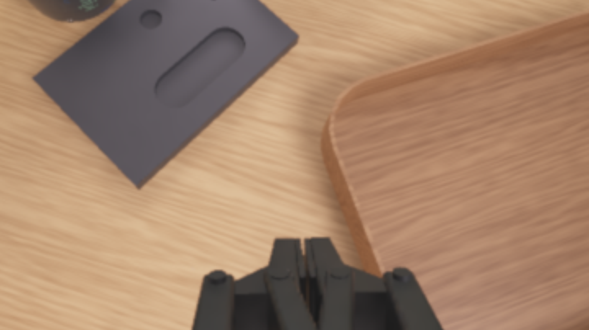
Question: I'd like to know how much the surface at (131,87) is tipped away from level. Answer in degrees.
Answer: About 0°.

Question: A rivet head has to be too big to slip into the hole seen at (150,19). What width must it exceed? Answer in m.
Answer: About 0.017 m.

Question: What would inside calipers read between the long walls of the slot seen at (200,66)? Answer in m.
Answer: About 0.030 m.

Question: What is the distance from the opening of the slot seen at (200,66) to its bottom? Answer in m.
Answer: About 0.007 m.

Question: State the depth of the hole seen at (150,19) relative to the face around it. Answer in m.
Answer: About 0.007 m.

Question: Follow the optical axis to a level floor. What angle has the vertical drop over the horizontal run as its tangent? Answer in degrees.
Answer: About 75°.

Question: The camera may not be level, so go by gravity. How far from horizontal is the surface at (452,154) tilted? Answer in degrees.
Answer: About 0°.

